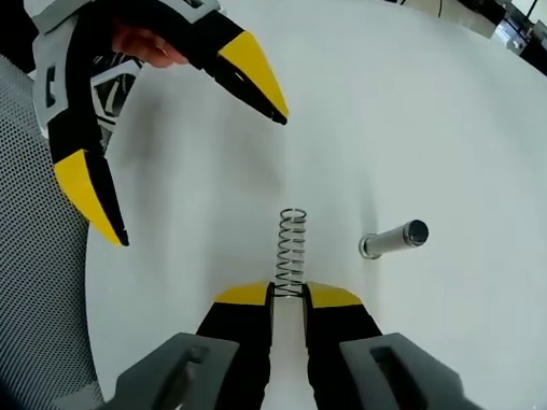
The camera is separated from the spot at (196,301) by 5.2 inches.
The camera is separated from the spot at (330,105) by 7.0 inches.
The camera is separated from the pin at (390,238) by 3.9 inches.
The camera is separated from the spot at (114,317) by 4.9 inches.
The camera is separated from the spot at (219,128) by 6.8 inches.
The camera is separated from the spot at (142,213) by 6.0 inches.
